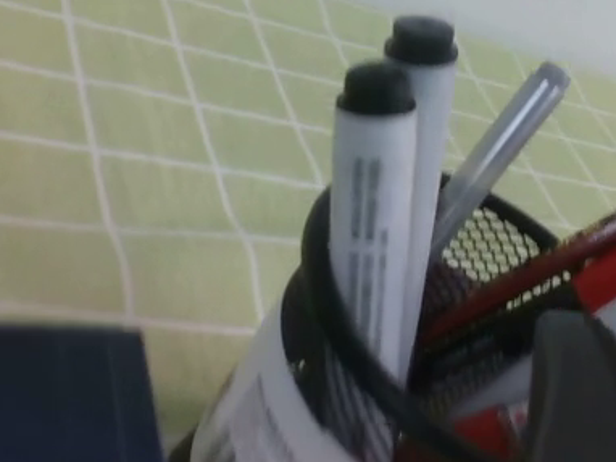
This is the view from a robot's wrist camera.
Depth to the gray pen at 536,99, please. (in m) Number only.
0.24

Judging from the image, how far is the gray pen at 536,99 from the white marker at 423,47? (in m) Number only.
0.05

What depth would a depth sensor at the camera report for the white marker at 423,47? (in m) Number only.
0.20

